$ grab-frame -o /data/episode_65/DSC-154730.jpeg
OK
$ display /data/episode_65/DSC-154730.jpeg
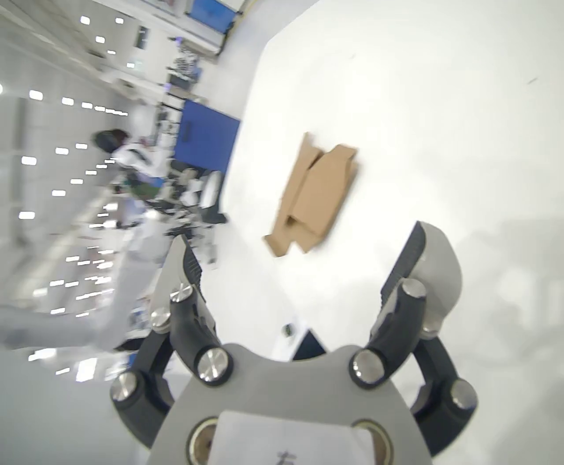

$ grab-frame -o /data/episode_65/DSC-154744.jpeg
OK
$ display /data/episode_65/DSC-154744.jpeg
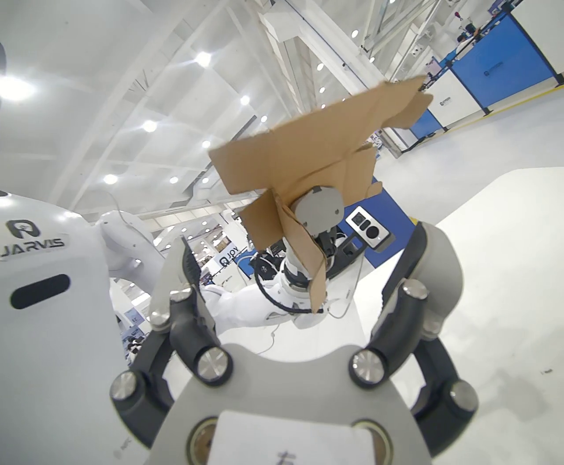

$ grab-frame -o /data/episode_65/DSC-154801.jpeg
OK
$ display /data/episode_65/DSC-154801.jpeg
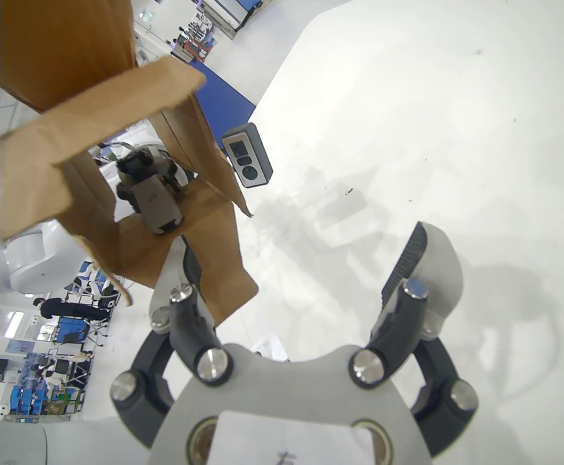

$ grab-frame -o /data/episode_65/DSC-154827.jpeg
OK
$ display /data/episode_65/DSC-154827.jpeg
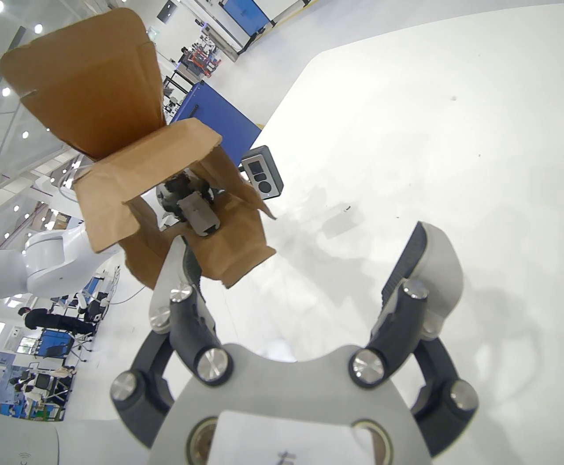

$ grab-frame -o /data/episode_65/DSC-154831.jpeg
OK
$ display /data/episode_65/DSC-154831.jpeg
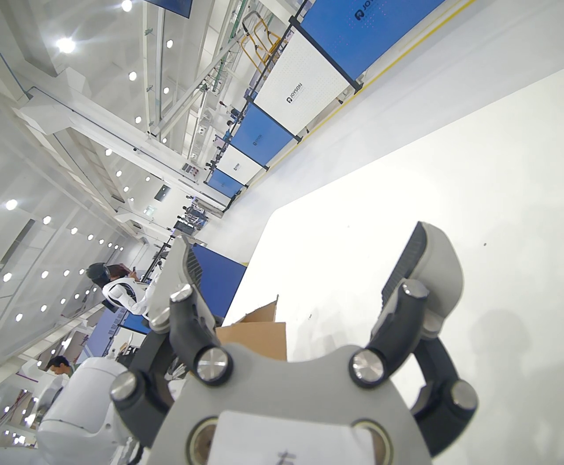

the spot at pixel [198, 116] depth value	5.23 m
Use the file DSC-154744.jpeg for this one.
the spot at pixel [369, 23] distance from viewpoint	4.33 m
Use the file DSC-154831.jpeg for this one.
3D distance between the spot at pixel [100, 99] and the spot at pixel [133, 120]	1.15 m
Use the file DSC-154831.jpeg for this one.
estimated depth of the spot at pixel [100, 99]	3.56 m
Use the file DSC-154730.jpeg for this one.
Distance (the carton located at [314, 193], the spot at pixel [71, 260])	6.50 m
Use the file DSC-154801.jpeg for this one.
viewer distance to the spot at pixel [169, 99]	0.07 m
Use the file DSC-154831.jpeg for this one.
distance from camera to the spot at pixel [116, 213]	5.45 m
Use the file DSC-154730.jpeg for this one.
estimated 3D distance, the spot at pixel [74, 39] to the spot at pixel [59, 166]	2.97 m
